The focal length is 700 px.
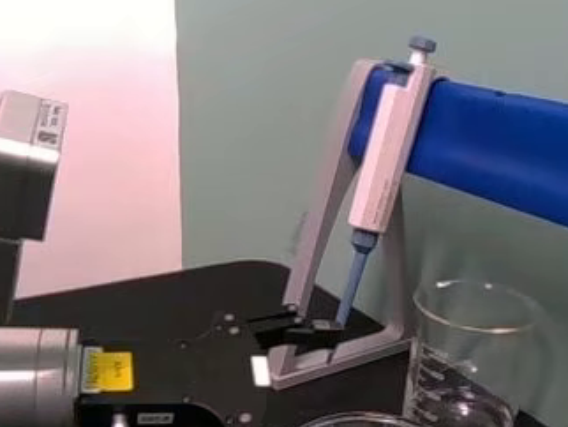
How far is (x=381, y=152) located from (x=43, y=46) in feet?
2.010

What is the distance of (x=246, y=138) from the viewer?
909 millimetres

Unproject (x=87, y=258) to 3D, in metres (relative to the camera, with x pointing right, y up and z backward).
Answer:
(-0.292, -0.069, -1.059)

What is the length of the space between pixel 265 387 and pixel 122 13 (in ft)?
2.447

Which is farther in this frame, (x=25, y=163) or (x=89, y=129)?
(x=89, y=129)

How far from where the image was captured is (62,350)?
335mm

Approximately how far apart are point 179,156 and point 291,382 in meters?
0.571

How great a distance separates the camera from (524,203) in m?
0.417

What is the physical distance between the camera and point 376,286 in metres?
0.716

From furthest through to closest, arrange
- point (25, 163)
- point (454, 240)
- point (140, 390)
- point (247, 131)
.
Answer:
point (247, 131) > point (454, 240) > point (140, 390) > point (25, 163)

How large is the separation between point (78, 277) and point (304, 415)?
61.0cm

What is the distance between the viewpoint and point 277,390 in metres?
0.584

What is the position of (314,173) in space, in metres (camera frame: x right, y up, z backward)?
(0.036, 0.043, -0.788)

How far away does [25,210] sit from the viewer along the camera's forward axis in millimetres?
256

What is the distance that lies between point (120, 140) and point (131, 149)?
0.066 feet

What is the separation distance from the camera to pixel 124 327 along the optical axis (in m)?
0.685

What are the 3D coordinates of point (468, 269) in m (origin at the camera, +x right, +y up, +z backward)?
(0.165, -0.050, -0.610)

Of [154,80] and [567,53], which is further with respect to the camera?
[154,80]

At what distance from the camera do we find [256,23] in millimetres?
848

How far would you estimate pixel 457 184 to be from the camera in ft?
1.510

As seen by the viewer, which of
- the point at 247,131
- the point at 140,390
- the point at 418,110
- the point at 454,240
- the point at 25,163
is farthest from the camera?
the point at 247,131

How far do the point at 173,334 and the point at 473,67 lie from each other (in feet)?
1.199

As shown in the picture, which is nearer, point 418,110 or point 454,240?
point 418,110
